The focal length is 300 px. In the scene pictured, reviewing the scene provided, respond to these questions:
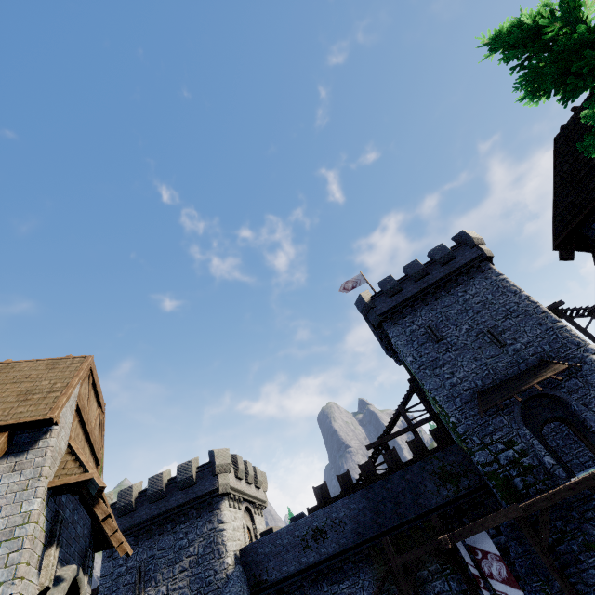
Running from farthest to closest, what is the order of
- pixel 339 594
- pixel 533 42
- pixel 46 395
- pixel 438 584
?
pixel 339 594 > pixel 438 584 > pixel 46 395 > pixel 533 42

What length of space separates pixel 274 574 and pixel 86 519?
17.5 metres

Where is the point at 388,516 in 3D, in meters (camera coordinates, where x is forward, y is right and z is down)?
(19.72, 6.01, 14.51)

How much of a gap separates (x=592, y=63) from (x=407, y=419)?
23887 millimetres

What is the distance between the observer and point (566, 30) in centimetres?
538

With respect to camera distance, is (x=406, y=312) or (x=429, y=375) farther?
(x=406, y=312)

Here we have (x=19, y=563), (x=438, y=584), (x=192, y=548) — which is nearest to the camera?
(x=19, y=563)

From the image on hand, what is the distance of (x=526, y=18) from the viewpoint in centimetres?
607

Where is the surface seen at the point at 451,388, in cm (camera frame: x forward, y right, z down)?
(2055, 1063, 626)

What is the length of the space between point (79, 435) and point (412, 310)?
2300 cm

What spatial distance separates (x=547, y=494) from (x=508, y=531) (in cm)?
350

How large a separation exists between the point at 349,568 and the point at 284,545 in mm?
4553

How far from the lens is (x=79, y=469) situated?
6.30 m

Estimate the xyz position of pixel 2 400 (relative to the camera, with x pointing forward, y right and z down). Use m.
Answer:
(6.72, -6.67, 2.32)

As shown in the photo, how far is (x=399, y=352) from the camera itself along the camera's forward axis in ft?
84.7

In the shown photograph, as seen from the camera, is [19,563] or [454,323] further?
[454,323]

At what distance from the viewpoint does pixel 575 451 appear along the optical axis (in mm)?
21875

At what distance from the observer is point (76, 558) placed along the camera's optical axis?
305 inches

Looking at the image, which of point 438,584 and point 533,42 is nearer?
point 533,42

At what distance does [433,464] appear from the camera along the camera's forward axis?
66.8 feet

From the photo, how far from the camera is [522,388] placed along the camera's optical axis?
18188 mm

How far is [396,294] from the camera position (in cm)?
2577

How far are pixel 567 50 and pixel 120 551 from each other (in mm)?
15270
